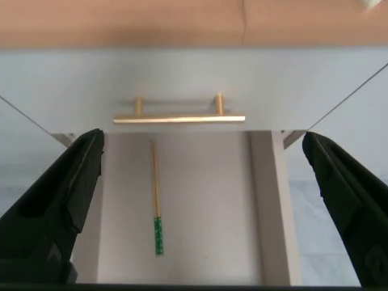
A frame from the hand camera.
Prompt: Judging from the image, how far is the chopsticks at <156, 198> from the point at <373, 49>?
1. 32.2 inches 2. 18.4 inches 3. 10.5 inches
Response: 2. 18.4 inches

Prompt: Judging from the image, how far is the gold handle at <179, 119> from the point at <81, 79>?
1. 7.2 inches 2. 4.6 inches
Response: 2. 4.6 inches

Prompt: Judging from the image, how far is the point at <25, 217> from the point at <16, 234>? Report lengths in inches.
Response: 0.3 inches.

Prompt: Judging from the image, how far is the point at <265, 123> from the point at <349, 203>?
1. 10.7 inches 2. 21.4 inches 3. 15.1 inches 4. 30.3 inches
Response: 1. 10.7 inches

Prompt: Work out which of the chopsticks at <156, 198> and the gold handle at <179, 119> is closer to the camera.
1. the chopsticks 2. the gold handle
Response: 2. the gold handle

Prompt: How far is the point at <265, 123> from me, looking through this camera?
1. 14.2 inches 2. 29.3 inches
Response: 1. 14.2 inches

